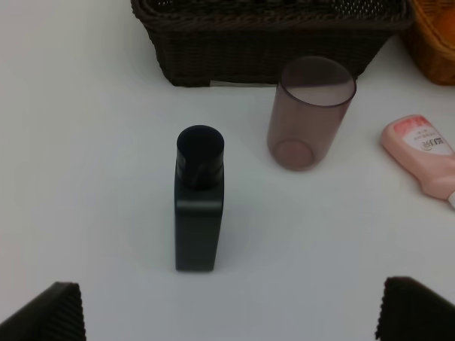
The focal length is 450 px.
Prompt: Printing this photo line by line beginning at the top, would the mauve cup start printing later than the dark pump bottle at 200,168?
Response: No.

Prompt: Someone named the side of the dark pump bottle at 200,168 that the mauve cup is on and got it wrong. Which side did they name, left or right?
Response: Left.

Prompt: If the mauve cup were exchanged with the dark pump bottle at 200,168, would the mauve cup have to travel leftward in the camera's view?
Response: Yes.

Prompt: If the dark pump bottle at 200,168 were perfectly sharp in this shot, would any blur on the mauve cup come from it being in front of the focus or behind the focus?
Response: Behind the focus.

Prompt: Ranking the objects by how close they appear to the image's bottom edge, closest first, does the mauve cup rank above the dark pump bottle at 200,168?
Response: No.

